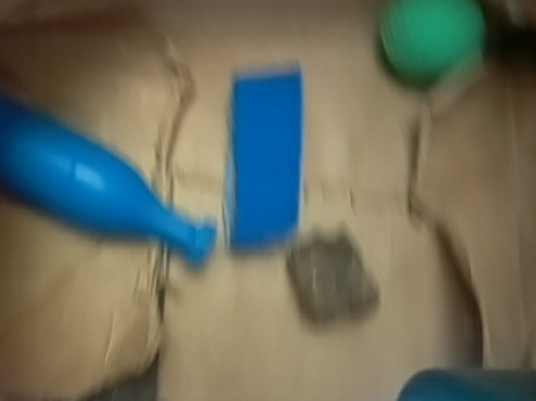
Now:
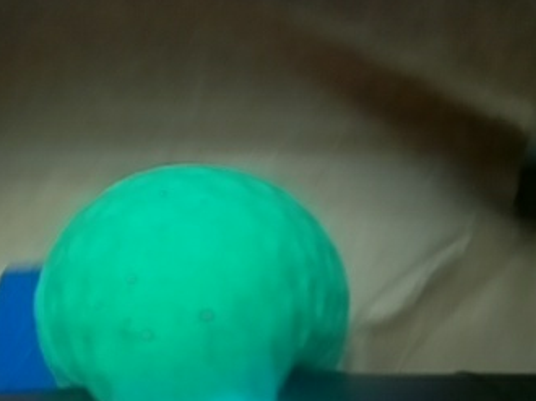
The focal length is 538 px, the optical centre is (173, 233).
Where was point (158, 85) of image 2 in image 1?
out of view
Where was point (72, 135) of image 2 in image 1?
[244, 6]
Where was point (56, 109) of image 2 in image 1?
out of view
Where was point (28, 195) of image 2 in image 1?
[220, 44]
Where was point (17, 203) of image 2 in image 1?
[213, 49]
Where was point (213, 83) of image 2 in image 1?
out of view
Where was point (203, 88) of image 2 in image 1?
out of view
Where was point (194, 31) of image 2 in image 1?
out of view
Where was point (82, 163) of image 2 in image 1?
[250, 23]
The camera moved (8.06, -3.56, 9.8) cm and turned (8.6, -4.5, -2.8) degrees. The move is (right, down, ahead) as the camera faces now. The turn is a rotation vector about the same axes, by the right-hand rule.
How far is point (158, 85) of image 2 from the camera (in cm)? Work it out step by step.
Match in image 1: out of view, so can't triangulate
Estimated depth ≈ 13.4 cm
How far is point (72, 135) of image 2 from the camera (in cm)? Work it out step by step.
Match in image 1: (244, 6)
Lens distortion: small
Corrected for the turn = (244, 6) rotated by (-8.6, 4.5, 2.8) degrees = (292, 98)
Parallax in x = 292 - 72 = 220 px
Pixels from centre = 292 - 173 = 119 px
Depth = (focal length × move right - pixels from centre × move ahead) / parallax = (538 × 8.06 - 119 × 9.8) / 220 = (4336.28 - 1166.2) / 220 = 3170.08 / 220 = 14.4 cm
